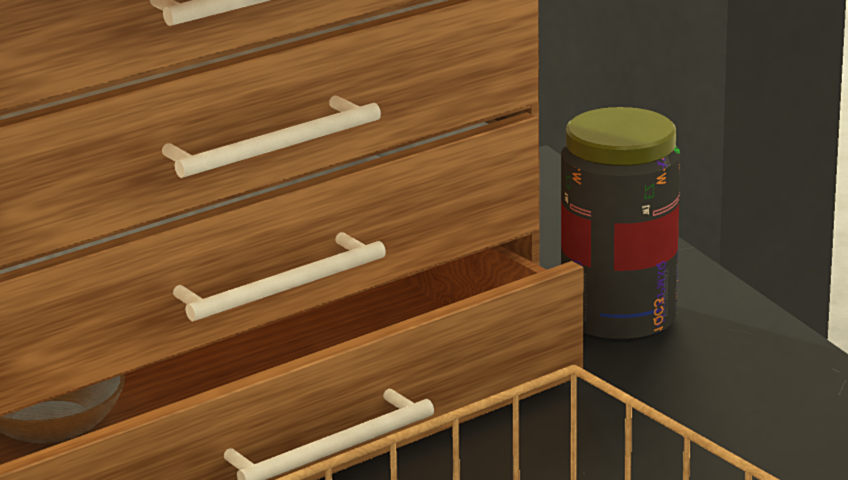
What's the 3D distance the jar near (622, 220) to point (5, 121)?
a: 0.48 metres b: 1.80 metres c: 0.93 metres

a: 0.48 metres

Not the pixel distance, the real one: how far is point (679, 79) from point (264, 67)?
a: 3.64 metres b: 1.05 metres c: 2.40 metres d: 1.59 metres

d: 1.59 metres

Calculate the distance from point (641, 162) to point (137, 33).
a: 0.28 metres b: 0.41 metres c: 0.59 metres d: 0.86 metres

b: 0.41 metres

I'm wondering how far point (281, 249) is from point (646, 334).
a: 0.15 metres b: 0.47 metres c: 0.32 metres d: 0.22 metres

c: 0.32 metres

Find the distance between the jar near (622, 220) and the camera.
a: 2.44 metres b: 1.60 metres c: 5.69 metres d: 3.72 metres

b: 1.60 metres

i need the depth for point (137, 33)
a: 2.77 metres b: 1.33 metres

b: 1.33 metres

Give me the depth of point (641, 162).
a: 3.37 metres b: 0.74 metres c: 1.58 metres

c: 1.58 metres

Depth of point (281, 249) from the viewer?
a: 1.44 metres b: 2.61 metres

a: 1.44 metres

